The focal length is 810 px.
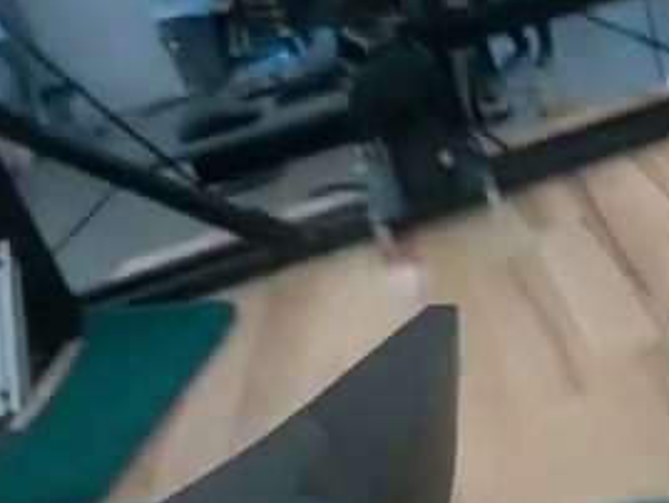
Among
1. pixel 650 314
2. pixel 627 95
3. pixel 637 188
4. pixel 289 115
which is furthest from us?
pixel 289 115

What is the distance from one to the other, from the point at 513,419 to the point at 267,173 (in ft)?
2.37

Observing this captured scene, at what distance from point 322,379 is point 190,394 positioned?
4.24 inches

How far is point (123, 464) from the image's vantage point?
55.6 cm

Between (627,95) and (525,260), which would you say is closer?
(525,260)

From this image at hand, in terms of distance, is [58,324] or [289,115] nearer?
[58,324]

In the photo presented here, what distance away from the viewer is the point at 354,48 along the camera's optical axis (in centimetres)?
71.9

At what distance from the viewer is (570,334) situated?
1.595 feet

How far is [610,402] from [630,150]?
1.235 ft

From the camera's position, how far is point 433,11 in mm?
569

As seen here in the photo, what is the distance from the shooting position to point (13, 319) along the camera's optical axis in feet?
2.46

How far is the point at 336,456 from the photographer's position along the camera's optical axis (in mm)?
67

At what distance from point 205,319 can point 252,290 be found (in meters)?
0.07

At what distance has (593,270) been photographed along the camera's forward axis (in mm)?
548

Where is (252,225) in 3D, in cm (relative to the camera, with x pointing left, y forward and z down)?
(7.1, 77.7, -2.6)

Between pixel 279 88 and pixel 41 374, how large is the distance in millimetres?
566

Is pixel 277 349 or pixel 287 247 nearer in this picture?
pixel 277 349

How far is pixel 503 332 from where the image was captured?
0.52m

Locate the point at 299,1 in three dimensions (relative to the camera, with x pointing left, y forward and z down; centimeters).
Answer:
(2.2, 54.6, -16.9)

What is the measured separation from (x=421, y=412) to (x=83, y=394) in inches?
24.20

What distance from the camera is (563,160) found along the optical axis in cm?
73.0

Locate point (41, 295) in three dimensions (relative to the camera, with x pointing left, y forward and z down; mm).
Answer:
(250, 777, 36)

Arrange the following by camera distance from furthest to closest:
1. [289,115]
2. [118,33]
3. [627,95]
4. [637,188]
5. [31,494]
[118,33] → [289,115] → [627,95] → [637,188] → [31,494]
